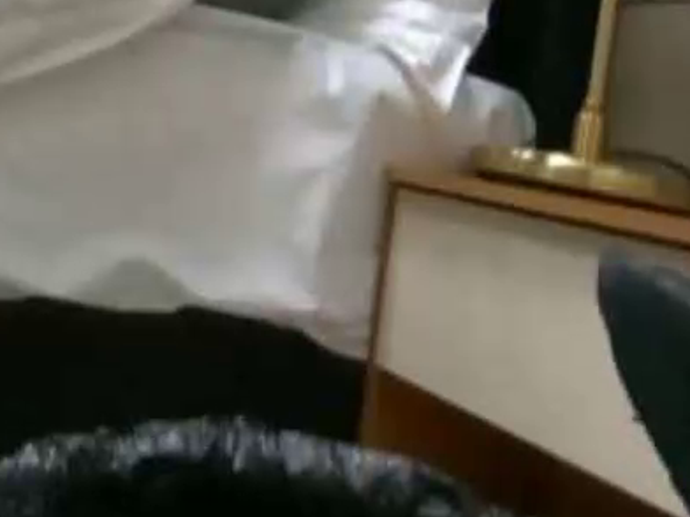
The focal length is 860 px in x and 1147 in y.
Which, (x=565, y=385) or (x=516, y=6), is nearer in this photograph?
(x=565, y=385)

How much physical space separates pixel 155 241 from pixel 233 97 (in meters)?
0.125

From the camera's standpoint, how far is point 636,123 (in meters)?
1.065

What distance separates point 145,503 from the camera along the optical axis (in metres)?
0.184

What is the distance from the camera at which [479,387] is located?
2.623 feet

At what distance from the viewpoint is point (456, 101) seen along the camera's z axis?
0.939 metres

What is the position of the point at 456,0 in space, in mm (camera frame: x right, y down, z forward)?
(118, -216, 1005)

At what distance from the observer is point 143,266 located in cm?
70.2

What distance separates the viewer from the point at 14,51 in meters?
0.595

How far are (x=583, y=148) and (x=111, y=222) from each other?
46.9 cm

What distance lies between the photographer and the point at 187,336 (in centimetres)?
77.0

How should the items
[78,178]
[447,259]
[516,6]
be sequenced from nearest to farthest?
[78,178], [447,259], [516,6]

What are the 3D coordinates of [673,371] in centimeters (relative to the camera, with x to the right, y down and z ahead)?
(4.0, 1.1, 11.7)

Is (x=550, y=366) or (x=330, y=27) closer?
(x=550, y=366)

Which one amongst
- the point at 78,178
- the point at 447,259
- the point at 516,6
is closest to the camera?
the point at 78,178

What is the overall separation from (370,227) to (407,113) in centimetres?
9.4

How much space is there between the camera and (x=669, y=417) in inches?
4.65

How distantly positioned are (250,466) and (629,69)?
975mm

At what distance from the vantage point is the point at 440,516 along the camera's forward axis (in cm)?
17.7

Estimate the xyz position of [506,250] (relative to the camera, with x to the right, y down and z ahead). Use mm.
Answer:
(134, -5, 783)

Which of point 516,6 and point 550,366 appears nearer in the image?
point 550,366

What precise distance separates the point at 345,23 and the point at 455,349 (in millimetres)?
304

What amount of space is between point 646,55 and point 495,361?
1.378ft
